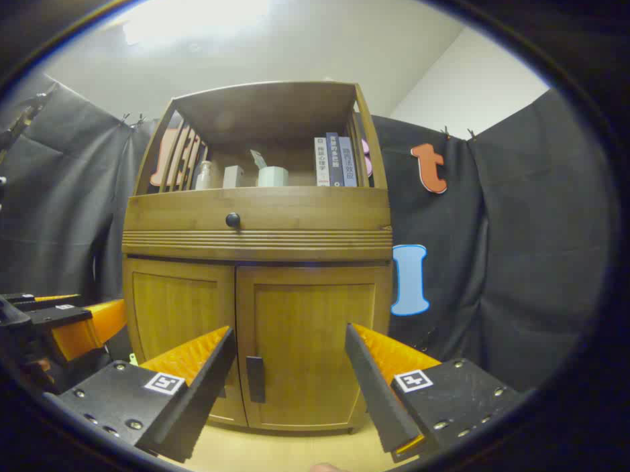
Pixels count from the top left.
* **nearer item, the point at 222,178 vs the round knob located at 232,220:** round knob located at 232,220
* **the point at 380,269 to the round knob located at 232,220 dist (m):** 0.273
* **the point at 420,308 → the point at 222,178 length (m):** 1.004
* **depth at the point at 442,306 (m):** 0.848
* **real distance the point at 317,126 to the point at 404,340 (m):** 1.095
